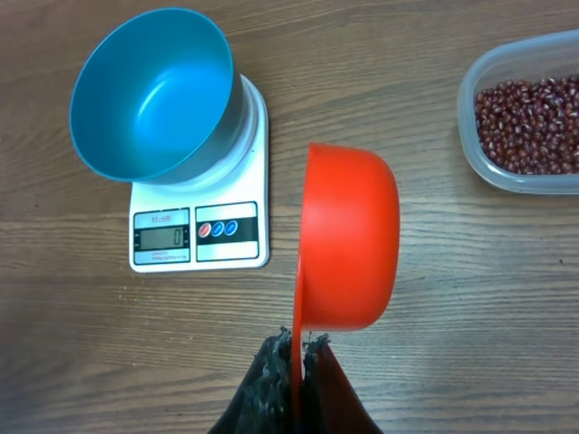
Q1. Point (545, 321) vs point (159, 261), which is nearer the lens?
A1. Point (545, 321)

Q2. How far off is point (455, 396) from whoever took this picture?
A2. 310 mm

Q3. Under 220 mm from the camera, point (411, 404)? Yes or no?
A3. No

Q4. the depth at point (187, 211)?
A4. 400 mm

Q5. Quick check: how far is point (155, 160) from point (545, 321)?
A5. 383 mm

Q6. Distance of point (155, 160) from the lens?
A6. 404 mm

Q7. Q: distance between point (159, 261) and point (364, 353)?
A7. 221 mm

